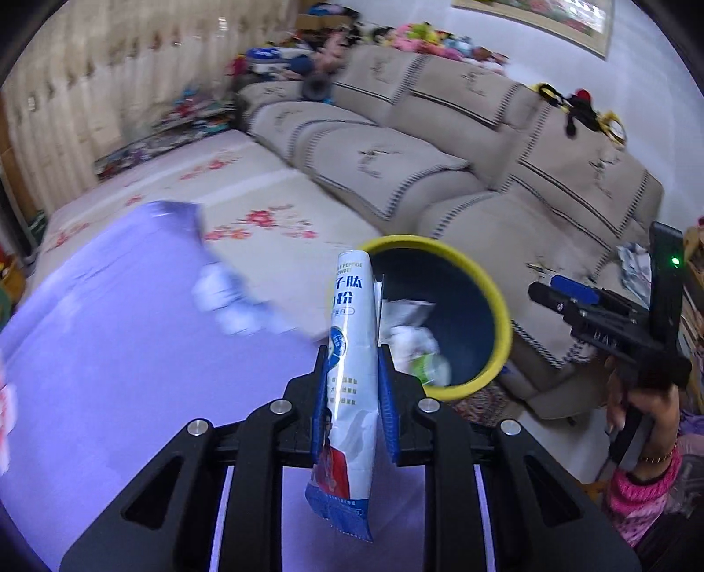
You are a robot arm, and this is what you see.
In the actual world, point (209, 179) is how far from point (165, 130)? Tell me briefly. Straight line: 104.3 cm.
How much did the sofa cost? The photo can't tell me what the sofa cost.
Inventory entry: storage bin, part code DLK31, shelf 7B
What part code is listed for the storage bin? The listed part code is DLK31.
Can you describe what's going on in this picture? A black gripper holds a slim printed packet in a living room with a covered table, a round container and a sofa, while a hand at the right holds another black device.
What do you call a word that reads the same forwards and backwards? It is called a palindrome.
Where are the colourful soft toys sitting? Along the top of the sofa back
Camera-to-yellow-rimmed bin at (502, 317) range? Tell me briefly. I'd estimate 32.1 cm.
